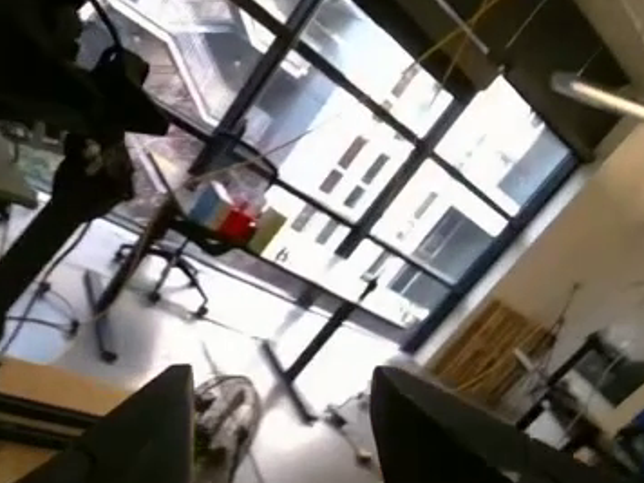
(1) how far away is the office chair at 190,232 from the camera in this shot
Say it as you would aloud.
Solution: one hundred eight inches
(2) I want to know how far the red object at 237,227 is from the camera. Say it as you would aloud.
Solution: one hundred five inches
